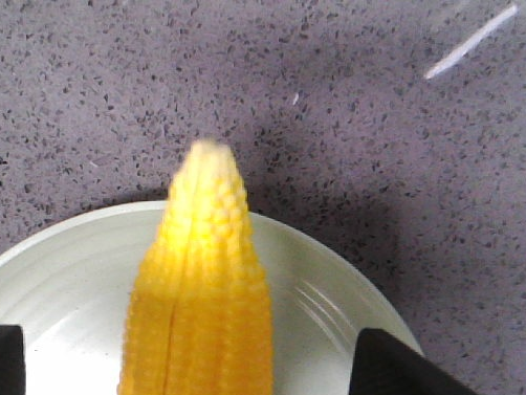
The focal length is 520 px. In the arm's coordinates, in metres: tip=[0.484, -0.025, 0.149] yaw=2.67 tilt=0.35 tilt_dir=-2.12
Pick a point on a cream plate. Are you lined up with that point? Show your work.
Cream plate: at (62, 283)
Spot straight below the gripper: (188, 336)
Offset right in the picture: about -0.045 m
Offset up in the picture: about 0.011 m
Picture right, in the arm's axes = (cos(yaw), sin(yaw)) = (cos(2.67), sin(2.67)) = (-0.891, 0.454)
Picture up, in the arm's axes = (-sin(yaw), cos(yaw)) = (-0.454, -0.891)
Move = offset right * picture right + offset up * picture up = -0.045 * (-0.891, 0.454) + 0.011 * (-0.454, -0.891) = (0.035, -0.030) m
Goal = tip + move = (0.484, -0.025) + (0.035, -0.030) = (0.519, -0.055) m
Length of the move = sqrt(0.035^2 + (-0.030)^2) = 0.046 m
Lined up (within 0.02 m)? 0.046 >= 0.02, so no
